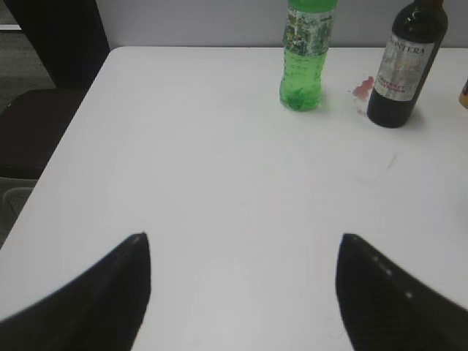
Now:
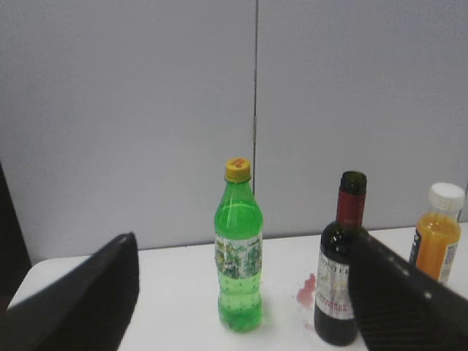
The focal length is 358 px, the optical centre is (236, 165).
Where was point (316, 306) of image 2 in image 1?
[374, 90]
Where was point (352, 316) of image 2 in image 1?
[409, 99]
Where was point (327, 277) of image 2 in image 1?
[392, 58]
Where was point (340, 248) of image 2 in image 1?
[413, 28]
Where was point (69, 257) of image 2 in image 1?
[143, 46]
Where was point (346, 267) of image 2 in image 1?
[416, 45]
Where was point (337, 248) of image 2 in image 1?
[410, 28]
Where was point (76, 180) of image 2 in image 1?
out of view
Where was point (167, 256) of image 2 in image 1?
[232, 53]
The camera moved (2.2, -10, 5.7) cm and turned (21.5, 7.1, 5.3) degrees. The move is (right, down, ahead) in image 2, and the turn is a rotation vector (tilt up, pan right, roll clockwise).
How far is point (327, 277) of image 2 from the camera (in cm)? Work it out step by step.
In image 1: (392, 58)
Lens distortion: small
Without the rotation = (392, 58) rotated by (-21.5, -7.1, -5.3) degrees = (332, 186)
Shift in y = 186 - 277 = -91 px
Pixels from centre = 186 - 165 = 21 px
Depth = (focal length * move down - pixels from centre * move ahead) / shift = (358 * (-10) - 21 * 5.7) / (-91) = (-3580 - 119.7) / (-91) = -3699.7 / (-91) = 40.7 cm
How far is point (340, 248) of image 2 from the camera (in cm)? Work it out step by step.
In image 1: (413, 28)
Lens distortion: small
Without the rotation = (413, 28) rotated by (-21.5, -7.1, -5.3) degrees = (344, 160)
Shift in y = 160 - 248 = -88 px
Pixels from centre = 160 - 165 = -5 px
Depth = (focal length * move down - pixels from centre * move ahead) / shift = (358 * (-10) - (-5) * 5.7) / (-88) = (-3580 - (-28.5)) / (-88) = -3551.5 / (-88) = 40.4 cm
